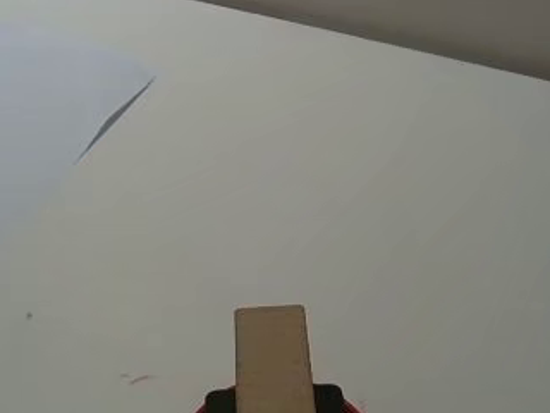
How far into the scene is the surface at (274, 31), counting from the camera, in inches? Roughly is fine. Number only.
15
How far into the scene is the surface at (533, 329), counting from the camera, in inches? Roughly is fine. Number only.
10
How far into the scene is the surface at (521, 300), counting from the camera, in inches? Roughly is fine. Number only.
10
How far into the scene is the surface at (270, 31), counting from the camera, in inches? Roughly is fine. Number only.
15
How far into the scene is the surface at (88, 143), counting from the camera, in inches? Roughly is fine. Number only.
12
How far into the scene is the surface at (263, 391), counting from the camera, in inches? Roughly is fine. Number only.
6
